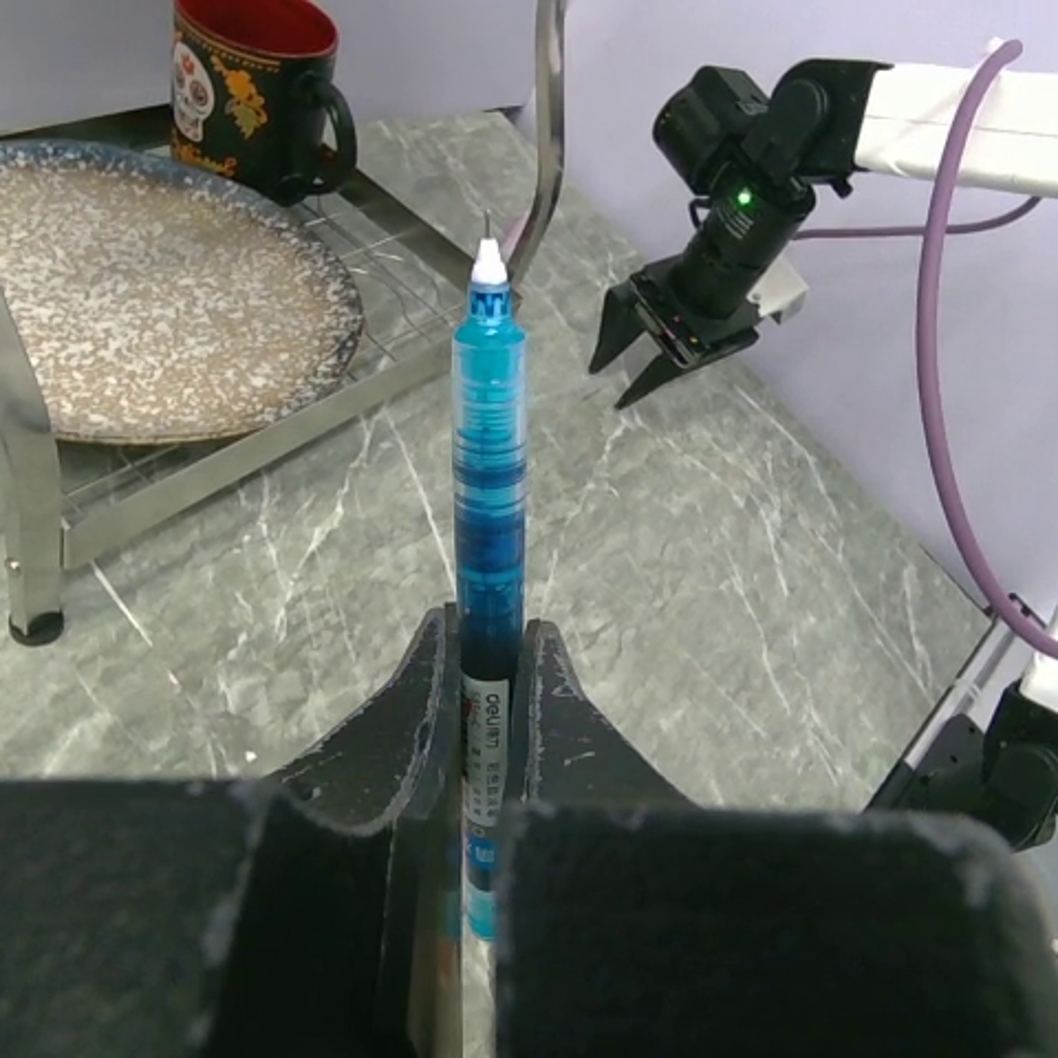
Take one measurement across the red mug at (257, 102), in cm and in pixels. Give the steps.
Actual size ≈ 11.6 cm
Edges: (173, 102), (344, 102)
Size in pixels = 344 - 173 = 171 px
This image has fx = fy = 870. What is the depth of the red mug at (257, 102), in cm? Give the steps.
Depth = focal length × actual size / size in pixels = 870 × 11.6 / 171 = 59.0 cm
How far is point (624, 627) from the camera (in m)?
0.58
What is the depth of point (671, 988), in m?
0.03
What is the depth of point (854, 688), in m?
0.64
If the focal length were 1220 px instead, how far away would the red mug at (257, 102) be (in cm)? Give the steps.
Depth = focal length × actual size / size in pixels = 1220 × 11.6 / 171 = 82.8 cm
